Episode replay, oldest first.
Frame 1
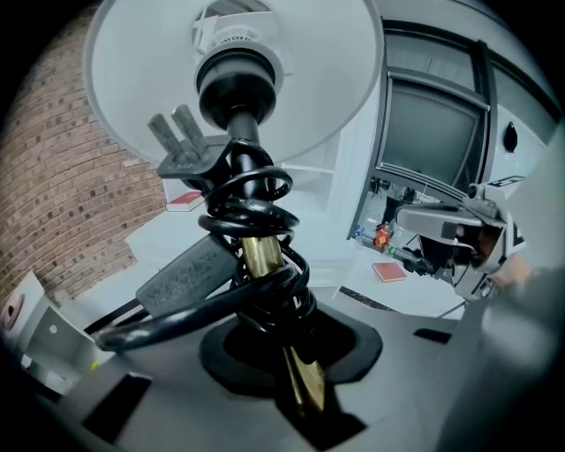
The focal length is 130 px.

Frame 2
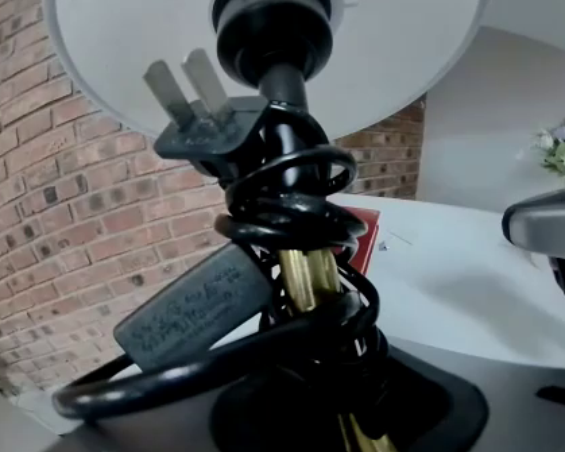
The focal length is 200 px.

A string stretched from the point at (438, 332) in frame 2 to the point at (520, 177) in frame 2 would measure 0.727 meters.
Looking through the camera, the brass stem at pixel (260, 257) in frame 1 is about 0.081 meters away.
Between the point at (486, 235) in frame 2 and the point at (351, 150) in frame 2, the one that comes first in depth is the point at (486, 235) in frame 2.
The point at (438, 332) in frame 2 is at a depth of 0.192 meters.
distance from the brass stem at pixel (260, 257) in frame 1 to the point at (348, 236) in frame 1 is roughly 1.216 meters
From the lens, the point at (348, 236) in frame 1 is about 1.136 meters away.
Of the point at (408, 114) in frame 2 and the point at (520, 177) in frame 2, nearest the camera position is the point at (520, 177) in frame 2.
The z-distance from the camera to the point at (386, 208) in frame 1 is 1.031 meters.
